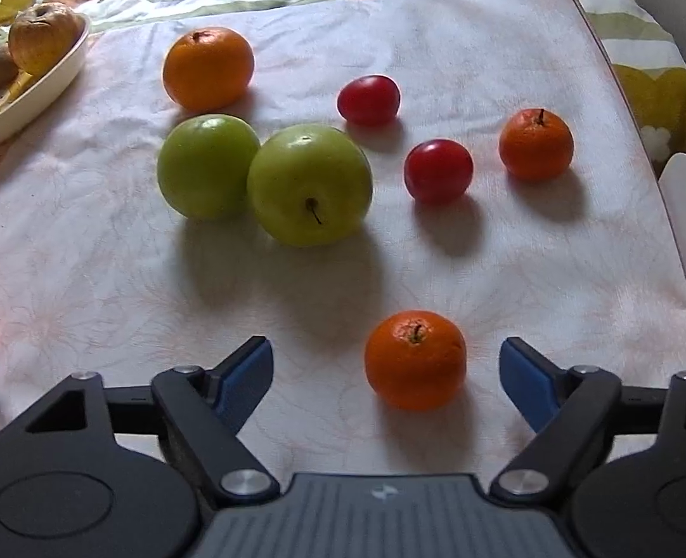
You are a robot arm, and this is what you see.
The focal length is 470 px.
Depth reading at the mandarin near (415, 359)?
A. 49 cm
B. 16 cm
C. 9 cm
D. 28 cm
B. 16 cm
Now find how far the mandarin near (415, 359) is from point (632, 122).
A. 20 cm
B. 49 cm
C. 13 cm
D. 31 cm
A. 20 cm
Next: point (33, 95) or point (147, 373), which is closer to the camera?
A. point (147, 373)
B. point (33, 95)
A. point (147, 373)
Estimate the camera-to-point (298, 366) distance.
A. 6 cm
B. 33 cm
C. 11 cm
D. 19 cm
D. 19 cm
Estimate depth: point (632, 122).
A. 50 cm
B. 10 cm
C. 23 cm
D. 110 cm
C. 23 cm
